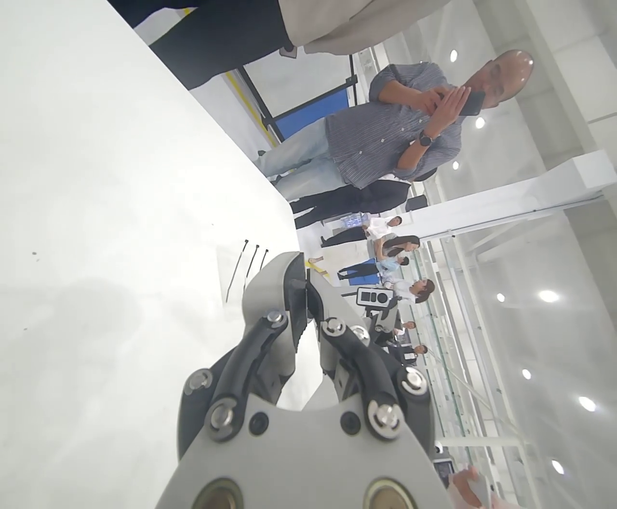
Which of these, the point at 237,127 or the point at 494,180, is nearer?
the point at 237,127

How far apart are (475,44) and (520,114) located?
1144 millimetres

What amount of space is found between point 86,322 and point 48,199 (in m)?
0.097

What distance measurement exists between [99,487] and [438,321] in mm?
4931

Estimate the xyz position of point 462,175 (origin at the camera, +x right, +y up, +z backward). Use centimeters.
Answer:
(255.2, 138.1, -343.7)

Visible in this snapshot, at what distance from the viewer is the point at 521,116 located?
2369mm

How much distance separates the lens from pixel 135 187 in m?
0.235

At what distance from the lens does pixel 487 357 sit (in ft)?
11.596

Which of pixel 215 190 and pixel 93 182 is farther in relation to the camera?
pixel 215 190

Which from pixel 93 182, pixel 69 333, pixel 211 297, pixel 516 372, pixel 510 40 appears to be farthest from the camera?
pixel 516 372

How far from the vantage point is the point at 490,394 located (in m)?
3.441

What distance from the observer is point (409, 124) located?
3.002ft

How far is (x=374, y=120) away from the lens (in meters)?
0.944

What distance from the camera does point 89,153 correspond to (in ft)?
0.638

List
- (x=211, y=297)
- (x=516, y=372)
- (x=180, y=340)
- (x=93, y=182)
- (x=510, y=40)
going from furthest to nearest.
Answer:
(x=516, y=372), (x=510, y=40), (x=211, y=297), (x=180, y=340), (x=93, y=182)

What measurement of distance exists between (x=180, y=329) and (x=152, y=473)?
13.0 centimetres

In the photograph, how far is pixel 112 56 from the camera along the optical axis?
8.99 inches

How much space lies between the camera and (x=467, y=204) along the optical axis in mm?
2598

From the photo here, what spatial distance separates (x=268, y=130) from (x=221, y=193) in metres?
2.432

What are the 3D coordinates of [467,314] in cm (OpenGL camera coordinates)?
(281.6, -83.5, -369.9)

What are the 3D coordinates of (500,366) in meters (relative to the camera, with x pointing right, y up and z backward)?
(3.185, -1.610, -3.405)

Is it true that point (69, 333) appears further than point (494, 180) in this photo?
No

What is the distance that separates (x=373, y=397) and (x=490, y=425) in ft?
17.534
